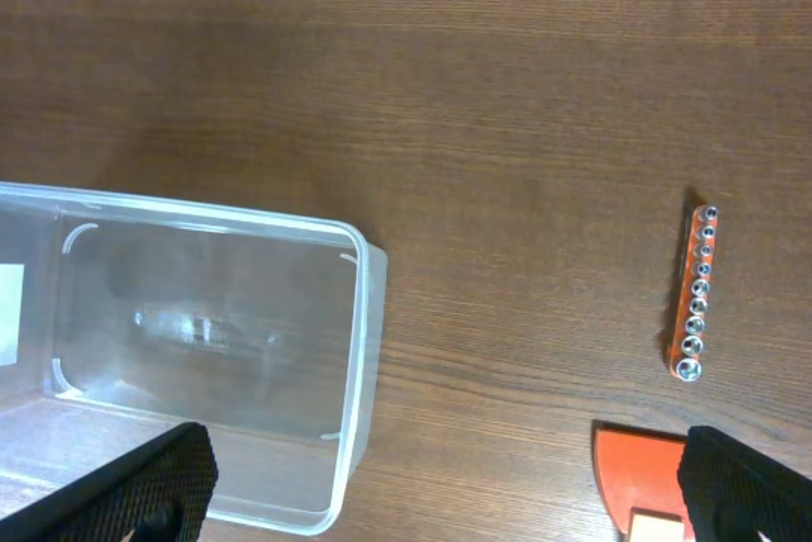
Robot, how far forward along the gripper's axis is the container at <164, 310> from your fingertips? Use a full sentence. The approach-axis offset between the TCP and the container at <164, 310> is 0.278 m.
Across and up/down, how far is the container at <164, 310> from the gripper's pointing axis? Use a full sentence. To center the container at <164, 310> on the tool axis, the gripper moves 0.232 m left and 0.127 m down.
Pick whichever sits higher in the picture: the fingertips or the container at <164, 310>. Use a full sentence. The container at <164, 310> is higher in the picture.
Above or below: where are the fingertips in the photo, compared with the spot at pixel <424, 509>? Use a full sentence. The fingertips appear above the spot at pixel <424, 509> in the photo.
